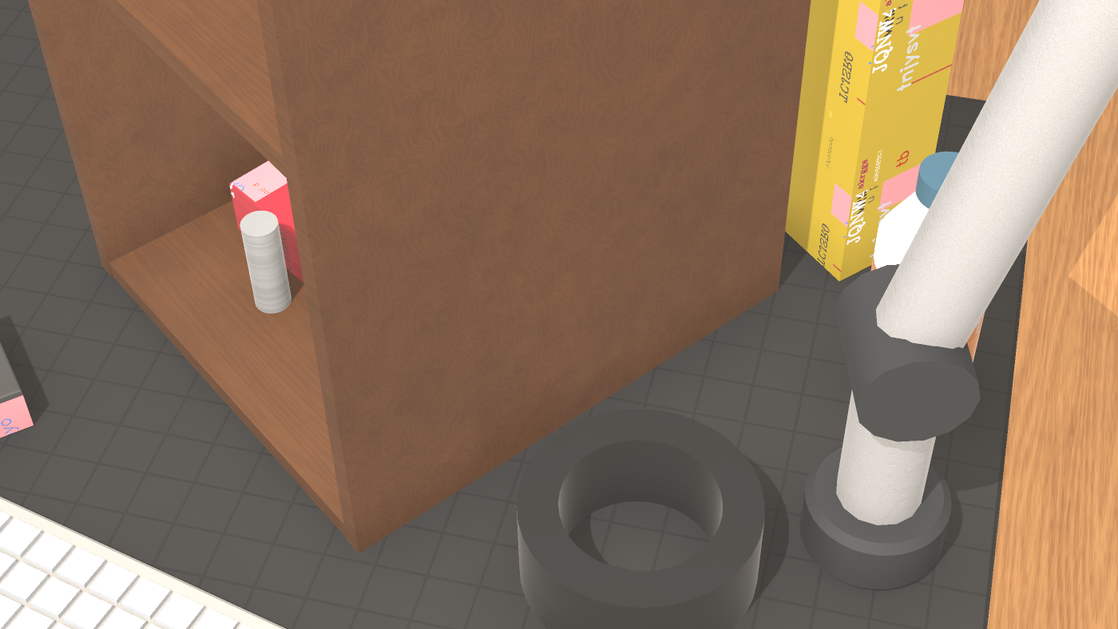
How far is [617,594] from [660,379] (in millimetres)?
178

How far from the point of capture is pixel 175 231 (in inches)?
39.40

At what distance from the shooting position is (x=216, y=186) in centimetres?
100.3

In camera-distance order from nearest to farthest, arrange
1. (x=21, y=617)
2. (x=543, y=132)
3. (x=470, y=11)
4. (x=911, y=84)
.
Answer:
(x=470, y=11)
(x=543, y=132)
(x=21, y=617)
(x=911, y=84)

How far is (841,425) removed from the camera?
91.1 centimetres

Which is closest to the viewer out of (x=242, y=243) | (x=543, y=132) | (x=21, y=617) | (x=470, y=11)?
(x=470, y=11)

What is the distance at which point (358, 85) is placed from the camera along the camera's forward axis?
0.673 meters

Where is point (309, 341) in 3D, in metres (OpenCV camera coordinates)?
(-0.133, 0.014, 0.941)

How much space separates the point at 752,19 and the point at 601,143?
94 mm

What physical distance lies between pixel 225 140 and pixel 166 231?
6.3 centimetres

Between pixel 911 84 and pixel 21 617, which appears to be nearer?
pixel 21 617

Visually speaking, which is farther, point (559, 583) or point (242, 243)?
point (242, 243)

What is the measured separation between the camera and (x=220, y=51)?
2.402ft

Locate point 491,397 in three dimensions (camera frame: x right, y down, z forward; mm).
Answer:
(-33, 40, 855)

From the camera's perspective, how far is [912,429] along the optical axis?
760 millimetres

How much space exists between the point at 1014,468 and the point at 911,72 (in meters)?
0.952

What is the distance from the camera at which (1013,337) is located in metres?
0.952

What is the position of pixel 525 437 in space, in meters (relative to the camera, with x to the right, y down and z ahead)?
(-0.017, 0.062, 0.896)

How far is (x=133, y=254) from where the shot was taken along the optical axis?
988 mm

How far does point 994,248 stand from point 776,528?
0.225 m

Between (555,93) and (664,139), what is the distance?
0.289 ft

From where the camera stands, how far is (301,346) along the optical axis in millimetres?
939

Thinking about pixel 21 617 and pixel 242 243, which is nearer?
pixel 21 617
